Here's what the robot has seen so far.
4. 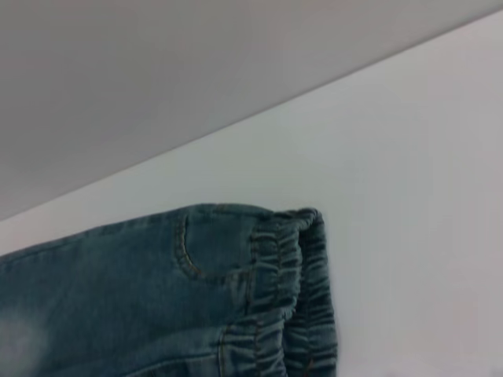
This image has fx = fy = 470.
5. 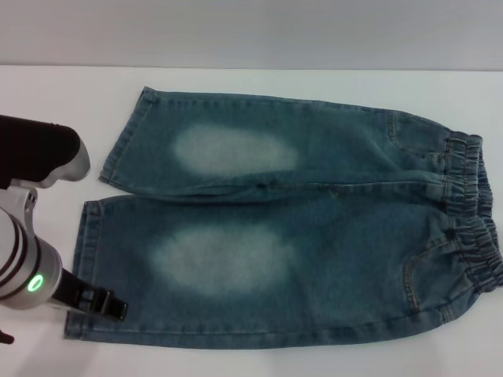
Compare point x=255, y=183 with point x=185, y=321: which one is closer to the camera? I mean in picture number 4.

point x=185, y=321

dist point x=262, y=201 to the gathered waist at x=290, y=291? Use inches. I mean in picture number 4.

4 inches

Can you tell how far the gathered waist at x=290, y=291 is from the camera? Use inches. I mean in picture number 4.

13 inches

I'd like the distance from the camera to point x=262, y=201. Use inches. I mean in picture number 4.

16 inches

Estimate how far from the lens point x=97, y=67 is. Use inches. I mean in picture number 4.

17 inches

